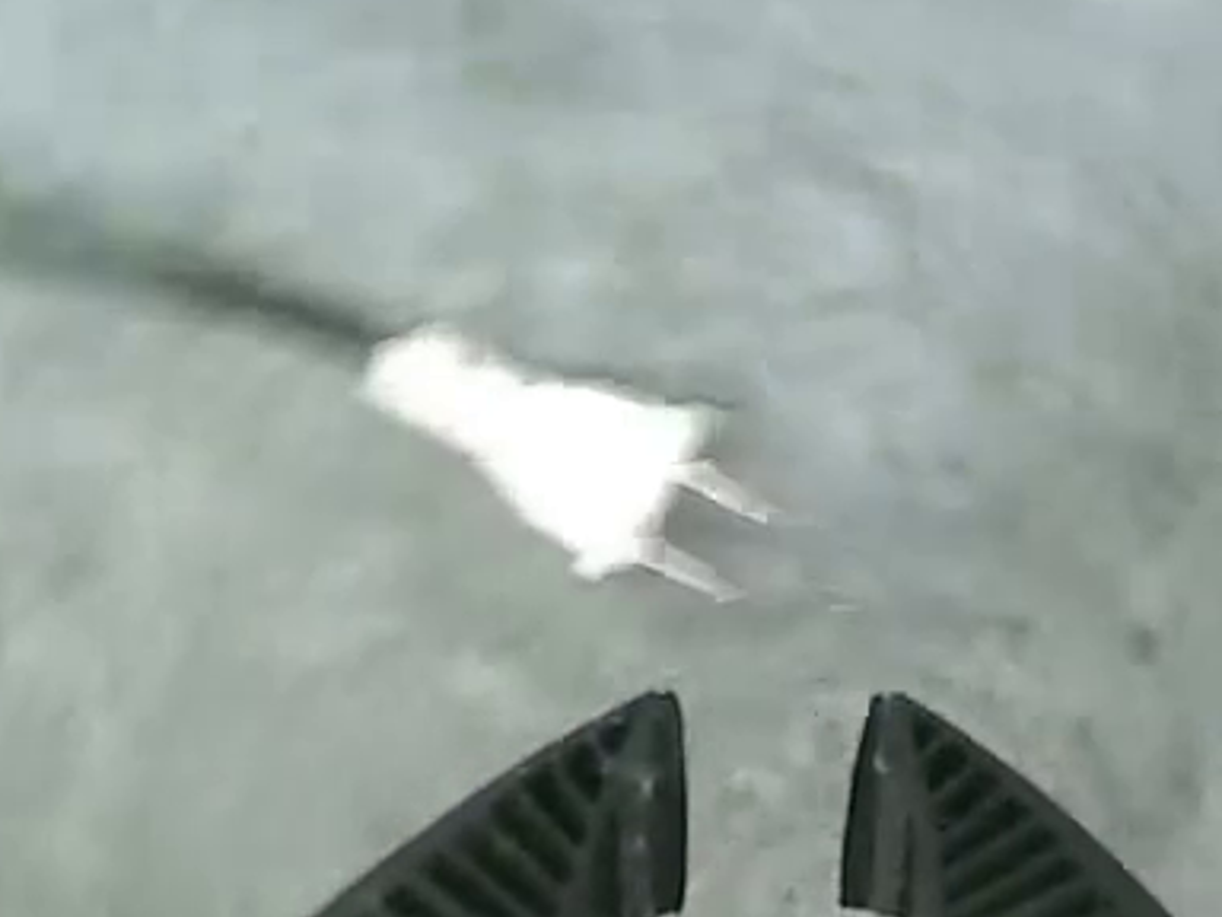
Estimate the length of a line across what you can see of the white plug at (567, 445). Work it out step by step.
Real size ≈ 2.2 cm
Edge pixels: (542, 532), (586, 382)
Apparent size = √((586 - 542)² + (532 - 382)²) = 156 px
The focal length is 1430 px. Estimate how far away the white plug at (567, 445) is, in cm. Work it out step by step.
Distance = focal length × real size / apparent size = 1430 × 2.2 / 156 = 20.2 cm
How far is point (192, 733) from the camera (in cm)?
20.0
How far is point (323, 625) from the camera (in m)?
0.20
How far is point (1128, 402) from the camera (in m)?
0.20
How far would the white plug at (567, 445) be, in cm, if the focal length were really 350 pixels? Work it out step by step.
Distance = focal length × real size / apparent size = 350 × 2.2 / 156 = 4.9 cm
